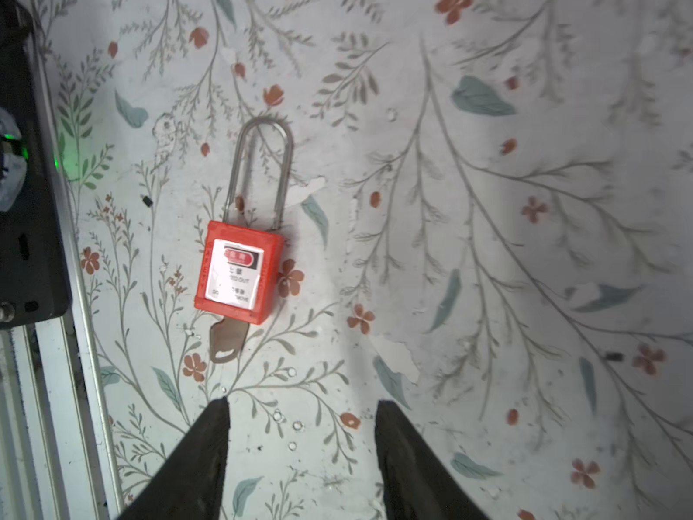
To set a cup down right next to the red padlock, which side of the image should it go on, right or left? Answer: left
To approach the key at (227, 342) from its side facing toward the gripper, should you come in from the left or right, in the camera's view? Answer: right
Which way, right or left, should the robot turn its wrist to bring the red padlock to the middle of the picture? Answer: left
